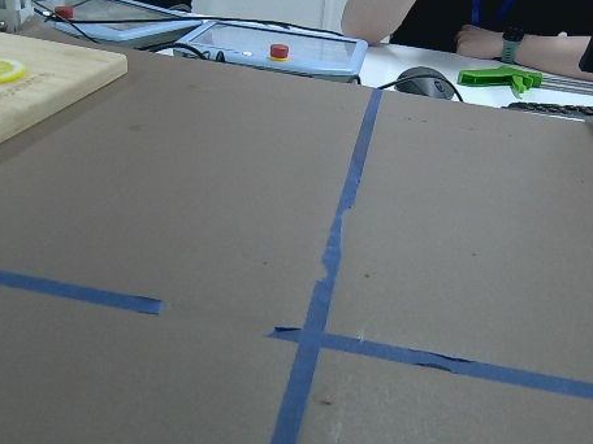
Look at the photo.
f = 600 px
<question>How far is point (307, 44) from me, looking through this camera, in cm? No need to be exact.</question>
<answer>Approx. 104 cm.</answer>
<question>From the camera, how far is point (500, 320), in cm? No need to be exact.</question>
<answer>Approx. 30 cm.</answer>
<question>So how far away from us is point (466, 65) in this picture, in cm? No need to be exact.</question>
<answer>Approx. 116 cm.</answer>
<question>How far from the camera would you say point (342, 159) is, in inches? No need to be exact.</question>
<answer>Approx. 18 in.</answer>
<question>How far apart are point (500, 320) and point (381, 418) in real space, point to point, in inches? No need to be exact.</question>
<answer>Approx. 4 in.</answer>
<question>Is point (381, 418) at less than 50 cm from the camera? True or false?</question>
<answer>True.</answer>
